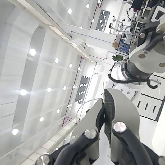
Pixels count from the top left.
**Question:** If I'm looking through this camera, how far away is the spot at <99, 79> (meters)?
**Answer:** 7.16

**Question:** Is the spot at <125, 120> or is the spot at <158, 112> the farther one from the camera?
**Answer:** spot at <158, 112>

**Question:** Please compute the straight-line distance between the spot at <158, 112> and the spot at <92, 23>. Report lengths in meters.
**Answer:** 6.68

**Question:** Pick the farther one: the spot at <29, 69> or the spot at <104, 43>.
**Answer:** spot at <104, 43>

